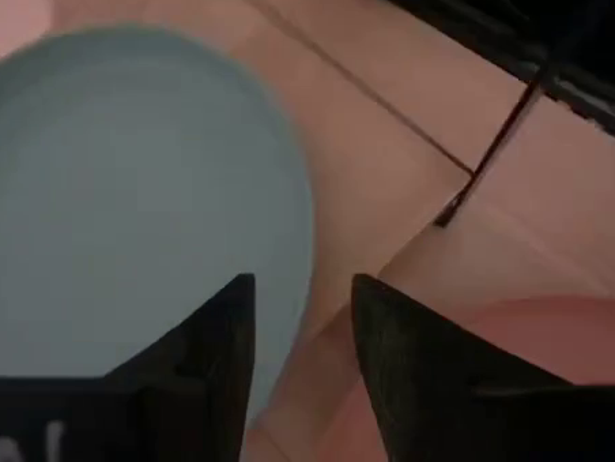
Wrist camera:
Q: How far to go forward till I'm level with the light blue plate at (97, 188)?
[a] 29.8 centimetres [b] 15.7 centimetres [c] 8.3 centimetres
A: c
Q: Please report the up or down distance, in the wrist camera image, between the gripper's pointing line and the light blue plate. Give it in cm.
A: up: 0.5 centimetres
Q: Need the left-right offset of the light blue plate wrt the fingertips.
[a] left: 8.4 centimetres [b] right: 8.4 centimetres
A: a
